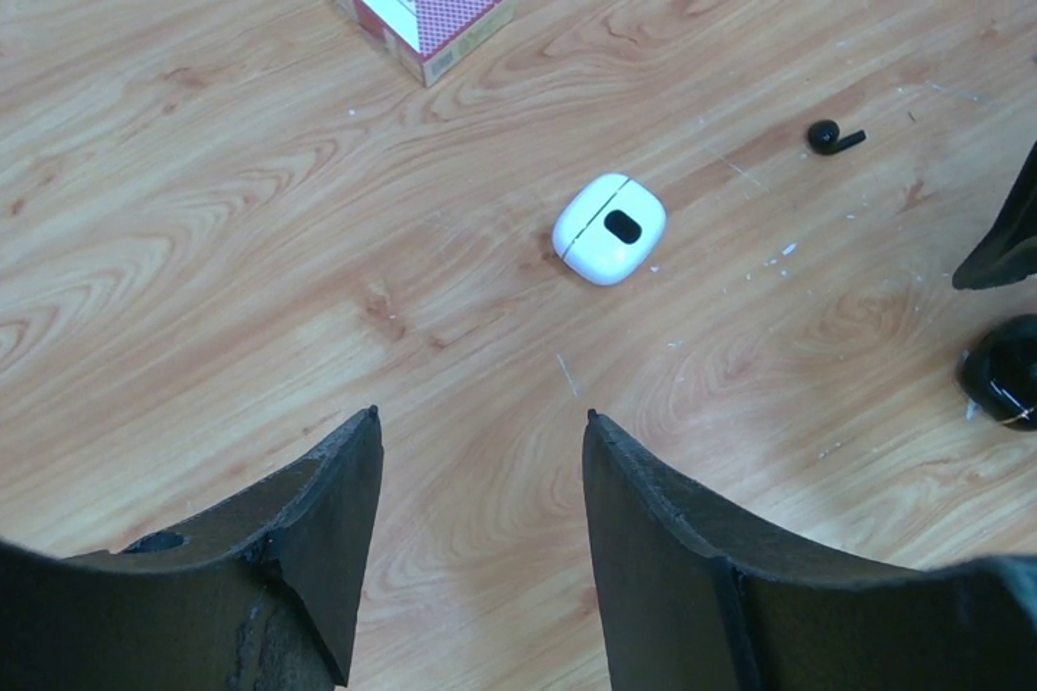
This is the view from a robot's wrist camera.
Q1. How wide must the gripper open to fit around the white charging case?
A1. approximately 4.5 centimeters

